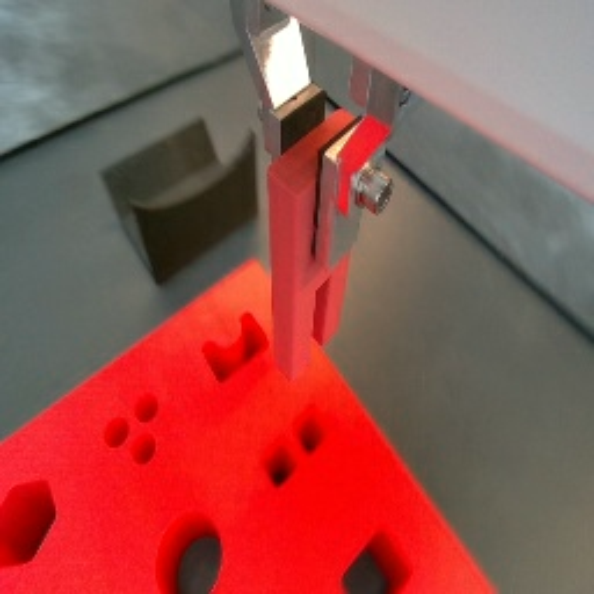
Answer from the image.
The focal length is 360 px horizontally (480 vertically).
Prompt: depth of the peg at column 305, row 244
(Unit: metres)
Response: Approximately 0.13 m.

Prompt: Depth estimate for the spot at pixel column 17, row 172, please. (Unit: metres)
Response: 0.40 m or so.

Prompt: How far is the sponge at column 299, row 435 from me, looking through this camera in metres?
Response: I can't spot any sponge.

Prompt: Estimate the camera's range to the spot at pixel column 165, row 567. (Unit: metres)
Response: It's 0.21 m away.

